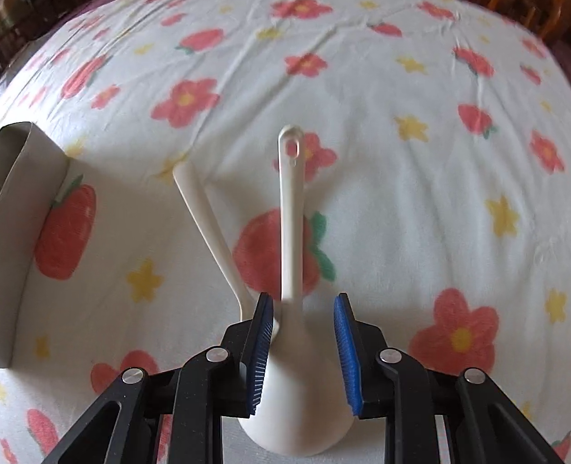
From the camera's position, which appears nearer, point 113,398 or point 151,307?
point 113,398

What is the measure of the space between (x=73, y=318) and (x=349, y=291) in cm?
17.4

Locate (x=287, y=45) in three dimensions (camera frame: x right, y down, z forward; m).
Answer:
(-0.001, -0.165, 0.210)

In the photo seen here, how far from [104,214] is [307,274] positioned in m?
0.142

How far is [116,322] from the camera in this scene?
137 millimetres

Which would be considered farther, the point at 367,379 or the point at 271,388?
the point at 271,388

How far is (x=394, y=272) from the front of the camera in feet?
0.444

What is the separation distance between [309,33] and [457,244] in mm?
225

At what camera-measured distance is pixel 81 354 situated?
131 millimetres

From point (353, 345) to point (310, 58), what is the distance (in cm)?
21.5

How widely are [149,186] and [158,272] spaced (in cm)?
5.9

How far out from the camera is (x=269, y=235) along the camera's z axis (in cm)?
14.8

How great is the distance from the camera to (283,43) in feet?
0.696

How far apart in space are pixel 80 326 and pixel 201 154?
139 mm

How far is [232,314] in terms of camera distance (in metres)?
0.135

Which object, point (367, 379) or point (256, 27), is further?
point (256, 27)

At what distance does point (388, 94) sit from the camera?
7.08 inches

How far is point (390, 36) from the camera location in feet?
0.694

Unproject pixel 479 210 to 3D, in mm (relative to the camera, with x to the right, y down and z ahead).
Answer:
(119, -13, 142)

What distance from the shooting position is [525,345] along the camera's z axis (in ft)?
0.360

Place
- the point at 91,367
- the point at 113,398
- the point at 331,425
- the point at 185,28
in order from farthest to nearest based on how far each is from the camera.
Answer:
the point at 185,28 → the point at 91,367 → the point at 331,425 → the point at 113,398

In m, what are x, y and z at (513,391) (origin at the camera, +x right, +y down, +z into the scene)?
(0.130, 0.093, 0.101)

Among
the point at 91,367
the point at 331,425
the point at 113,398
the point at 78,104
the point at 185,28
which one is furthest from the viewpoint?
the point at 185,28
